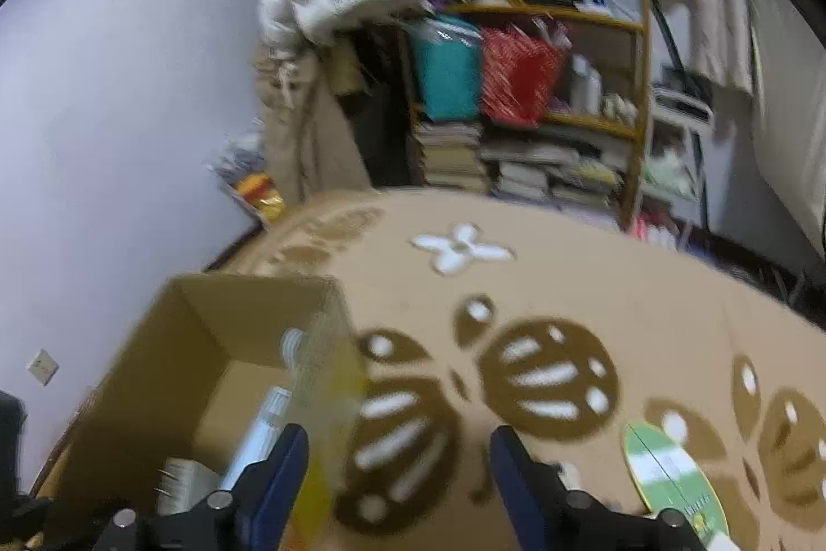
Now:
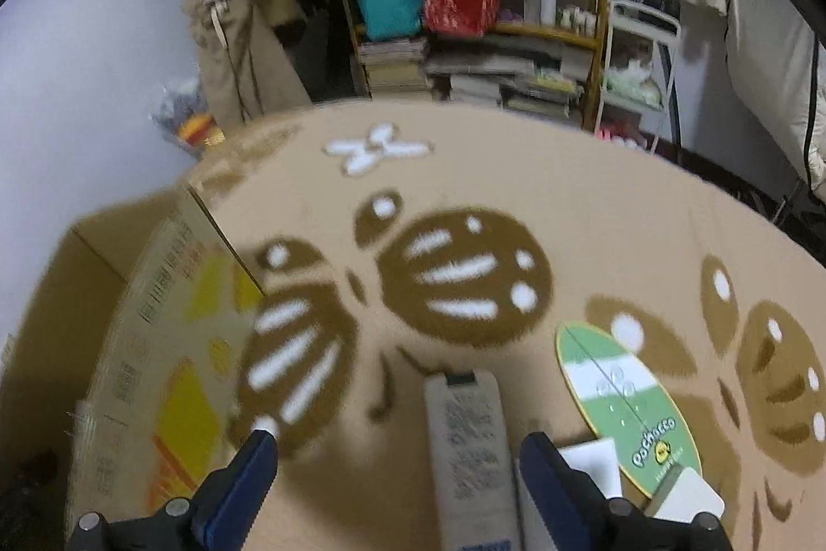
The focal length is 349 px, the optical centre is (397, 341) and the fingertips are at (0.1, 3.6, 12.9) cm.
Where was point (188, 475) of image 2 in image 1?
[302, 546]
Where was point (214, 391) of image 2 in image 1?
[329, 470]
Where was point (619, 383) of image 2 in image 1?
[668, 469]
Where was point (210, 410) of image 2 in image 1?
[327, 487]
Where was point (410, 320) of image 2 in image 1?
[507, 418]
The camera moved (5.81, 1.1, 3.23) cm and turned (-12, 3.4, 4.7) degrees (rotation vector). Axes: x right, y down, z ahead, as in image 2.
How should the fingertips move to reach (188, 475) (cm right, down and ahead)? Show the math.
In image 1: (302, 546)
Lens distortion: too large to triangulate
Estimated depth ~ 15.2 cm
Right of the camera ~ -11.2 cm
Down from the camera ~ 7.2 cm
From the fingertips = (right, down, depth) - fingertips = (-11.2, 7.2, 15.2) - (0.1, 3.6, 12.9) = (-11.3, 3.6, 2.3) cm
Would the fingertips close on that exact spot? no
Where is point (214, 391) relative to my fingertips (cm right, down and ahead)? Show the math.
In image 1: (329, 470)
Lens distortion: too large to triangulate
Estimated depth ~ 18.1 cm
Right of the camera ~ -10.7 cm
Down from the camera ~ 2.9 cm
From the fingertips = (right, down, depth) - fingertips = (-10.7, 2.9, 18.1) - (0.1, 3.6, 12.9) = (-10.8, -0.7, 5.2) cm
Would the fingertips close on that exact spot? no
